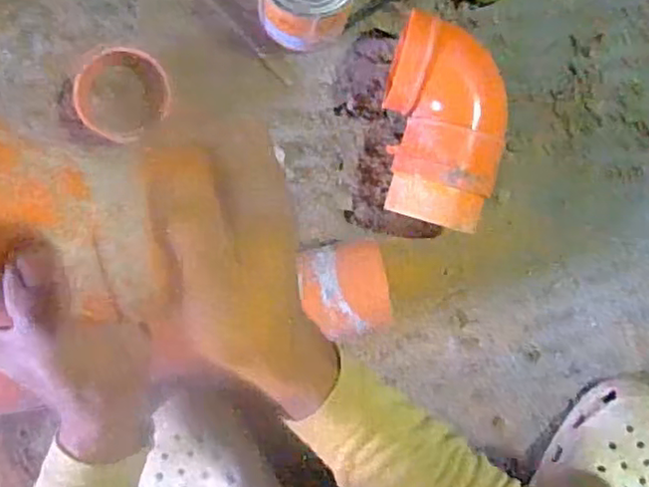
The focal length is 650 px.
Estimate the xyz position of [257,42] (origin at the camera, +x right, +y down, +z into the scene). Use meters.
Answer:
(-0.062, -0.184, 0.594)

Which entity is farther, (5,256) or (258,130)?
(258,130)

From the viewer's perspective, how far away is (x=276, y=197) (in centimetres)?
61.2

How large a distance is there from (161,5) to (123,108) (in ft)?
0.352

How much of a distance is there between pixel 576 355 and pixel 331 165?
11.52 inches

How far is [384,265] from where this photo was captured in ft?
2.043

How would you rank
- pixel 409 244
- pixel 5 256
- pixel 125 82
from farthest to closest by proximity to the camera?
pixel 409 244 > pixel 125 82 > pixel 5 256

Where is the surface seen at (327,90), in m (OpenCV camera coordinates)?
(0.003, -0.140, 0.593)

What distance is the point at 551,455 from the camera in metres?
0.618

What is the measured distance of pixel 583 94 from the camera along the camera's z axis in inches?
25.02

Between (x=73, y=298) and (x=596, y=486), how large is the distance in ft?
1.718

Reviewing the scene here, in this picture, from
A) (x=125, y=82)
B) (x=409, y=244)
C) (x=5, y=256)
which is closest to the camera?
(x=5, y=256)

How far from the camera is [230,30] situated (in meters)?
0.597

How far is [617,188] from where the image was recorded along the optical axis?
24.91 inches

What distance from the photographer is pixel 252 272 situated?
607mm

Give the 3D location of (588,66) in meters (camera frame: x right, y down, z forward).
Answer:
(0.255, -0.171, 0.633)

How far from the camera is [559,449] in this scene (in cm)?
61.7

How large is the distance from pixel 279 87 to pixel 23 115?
238 millimetres

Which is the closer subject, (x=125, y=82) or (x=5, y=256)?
(x=5, y=256)

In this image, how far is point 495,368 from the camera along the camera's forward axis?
632mm

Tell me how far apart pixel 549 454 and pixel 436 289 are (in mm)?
185

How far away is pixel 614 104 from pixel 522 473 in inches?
14.24
